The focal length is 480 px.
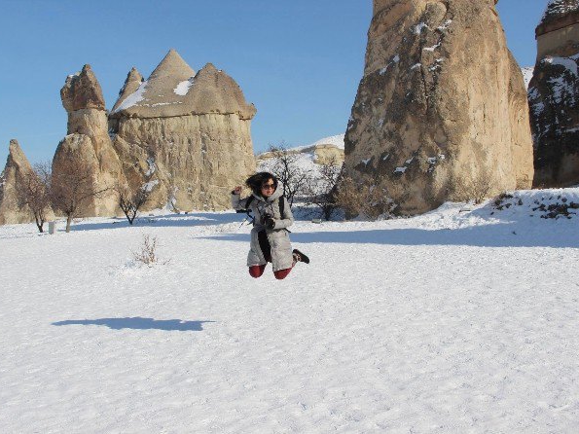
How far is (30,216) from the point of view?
3567 cm

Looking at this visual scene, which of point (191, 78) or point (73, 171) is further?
point (191, 78)

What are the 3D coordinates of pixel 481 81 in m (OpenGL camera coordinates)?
(8.63, 6.12, -21.90)

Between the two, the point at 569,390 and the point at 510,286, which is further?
the point at 510,286

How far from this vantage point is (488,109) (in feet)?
72.0

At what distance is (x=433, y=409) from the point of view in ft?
10.1

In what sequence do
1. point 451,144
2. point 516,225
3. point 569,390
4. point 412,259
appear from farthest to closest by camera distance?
point 451,144
point 516,225
point 412,259
point 569,390

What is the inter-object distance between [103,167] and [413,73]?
2526cm

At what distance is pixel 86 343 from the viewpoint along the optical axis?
511 cm

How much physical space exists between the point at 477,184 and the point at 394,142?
4.13m

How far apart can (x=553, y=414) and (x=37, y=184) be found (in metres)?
29.3

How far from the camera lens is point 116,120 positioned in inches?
1635

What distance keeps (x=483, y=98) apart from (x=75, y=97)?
29785mm

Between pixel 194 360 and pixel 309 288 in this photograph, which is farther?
pixel 309 288

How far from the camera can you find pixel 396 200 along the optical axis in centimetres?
2155

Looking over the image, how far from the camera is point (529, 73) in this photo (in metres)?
44.4

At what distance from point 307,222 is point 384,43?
9.64 m

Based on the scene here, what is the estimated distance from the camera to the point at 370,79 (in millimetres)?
24088

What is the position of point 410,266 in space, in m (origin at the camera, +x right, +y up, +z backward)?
(2.38, -0.97, -9.57)

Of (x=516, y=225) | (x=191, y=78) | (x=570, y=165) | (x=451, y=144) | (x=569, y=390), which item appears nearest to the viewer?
(x=569, y=390)

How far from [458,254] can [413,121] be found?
11991 millimetres

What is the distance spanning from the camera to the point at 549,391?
325 centimetres

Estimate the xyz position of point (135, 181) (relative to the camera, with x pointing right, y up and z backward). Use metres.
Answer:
(-12.52, 2.89, -39.07)
